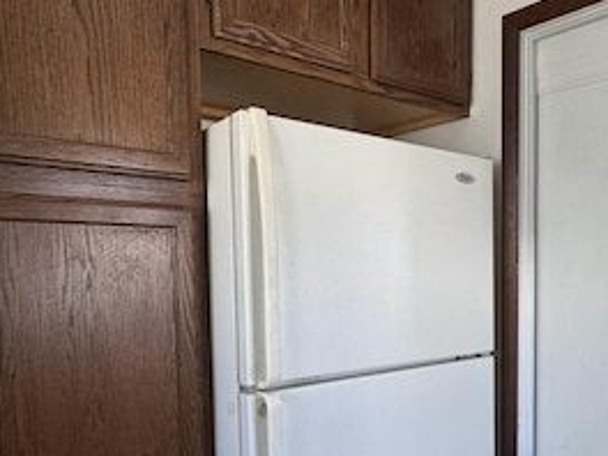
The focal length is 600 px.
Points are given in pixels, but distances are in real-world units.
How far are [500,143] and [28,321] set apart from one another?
132 cm

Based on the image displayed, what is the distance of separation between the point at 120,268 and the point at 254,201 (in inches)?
12.1

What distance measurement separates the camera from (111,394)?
1315 millimetres

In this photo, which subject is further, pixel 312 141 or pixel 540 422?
pixel 540 422

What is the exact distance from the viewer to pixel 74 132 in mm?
1321

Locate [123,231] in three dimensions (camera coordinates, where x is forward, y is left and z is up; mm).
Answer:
(1360, 351, -22)

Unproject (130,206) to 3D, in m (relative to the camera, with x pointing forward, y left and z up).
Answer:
(1.37, 0.34, 0.03)

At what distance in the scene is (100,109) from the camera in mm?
1350

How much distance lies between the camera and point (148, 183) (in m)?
1.39

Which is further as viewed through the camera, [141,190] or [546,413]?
[546,413]

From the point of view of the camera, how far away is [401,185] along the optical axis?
1516 mm

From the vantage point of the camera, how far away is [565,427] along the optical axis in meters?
1.62

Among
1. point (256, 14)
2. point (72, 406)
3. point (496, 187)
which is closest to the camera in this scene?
point (72, 406)

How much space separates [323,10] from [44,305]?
3.14ft

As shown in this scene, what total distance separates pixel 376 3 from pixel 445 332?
0.91 metres

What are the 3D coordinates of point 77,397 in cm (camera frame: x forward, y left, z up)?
(128, 43, -35)

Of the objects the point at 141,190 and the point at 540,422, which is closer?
the point at 141,190

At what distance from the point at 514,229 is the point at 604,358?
467 mm

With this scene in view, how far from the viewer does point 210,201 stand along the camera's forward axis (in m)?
1.45

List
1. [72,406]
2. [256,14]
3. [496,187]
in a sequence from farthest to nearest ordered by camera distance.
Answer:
[496,187], [256,14], [72,406]

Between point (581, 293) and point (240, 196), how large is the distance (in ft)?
3.24

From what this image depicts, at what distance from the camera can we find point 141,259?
4.50 ft

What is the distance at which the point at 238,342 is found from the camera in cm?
133
